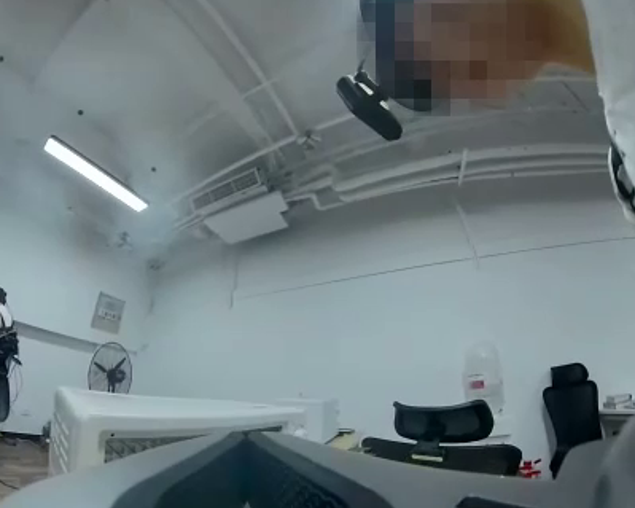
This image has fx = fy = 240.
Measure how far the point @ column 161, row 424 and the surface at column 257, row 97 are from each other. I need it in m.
approximately 2.77 meters

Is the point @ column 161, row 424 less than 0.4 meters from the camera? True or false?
true

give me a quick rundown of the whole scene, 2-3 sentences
It's a low, tilted view of a white-walled room with pipes and a lit tube light up on the ceiling. Black office chairs, a fan and a white boxy unit are visible lower down. Someone with a pixelated face is partly in view at the top right.

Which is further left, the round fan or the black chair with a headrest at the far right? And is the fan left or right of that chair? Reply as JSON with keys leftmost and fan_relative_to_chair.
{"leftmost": "fan", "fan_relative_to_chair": "left"}

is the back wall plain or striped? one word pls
Plain

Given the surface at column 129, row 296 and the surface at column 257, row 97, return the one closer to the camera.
the surface at column 257, row 97

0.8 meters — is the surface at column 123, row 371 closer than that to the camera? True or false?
false

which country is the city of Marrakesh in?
Morocco

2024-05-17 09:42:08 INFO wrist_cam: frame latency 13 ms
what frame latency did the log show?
The log shows a frame latency of 13 ms.

